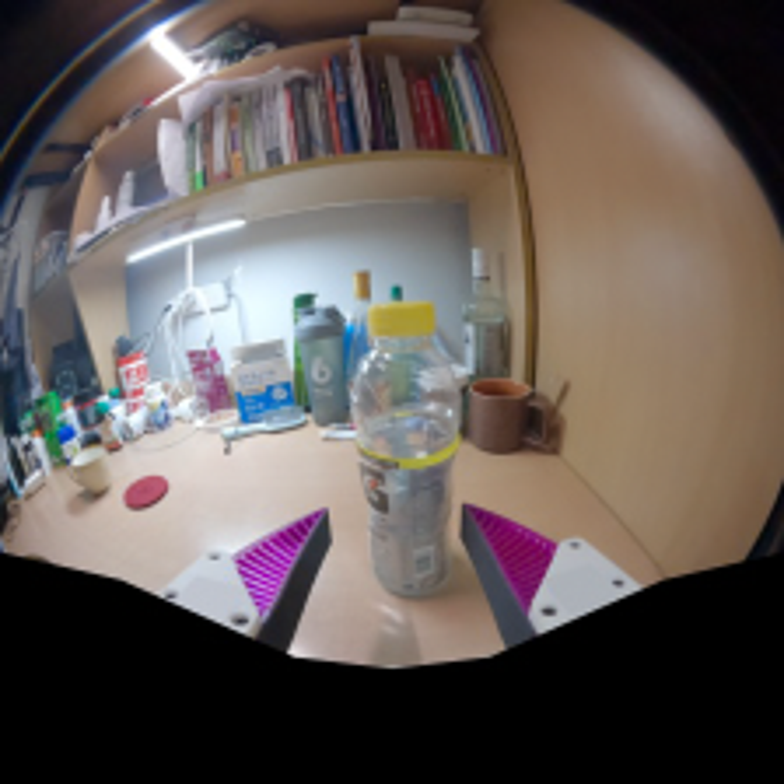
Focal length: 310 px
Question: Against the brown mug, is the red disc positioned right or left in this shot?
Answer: left

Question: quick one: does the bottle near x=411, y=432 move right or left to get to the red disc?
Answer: left

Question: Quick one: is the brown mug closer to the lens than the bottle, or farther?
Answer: farther

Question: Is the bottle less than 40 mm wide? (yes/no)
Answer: no

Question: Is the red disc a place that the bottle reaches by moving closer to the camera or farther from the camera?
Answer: farther

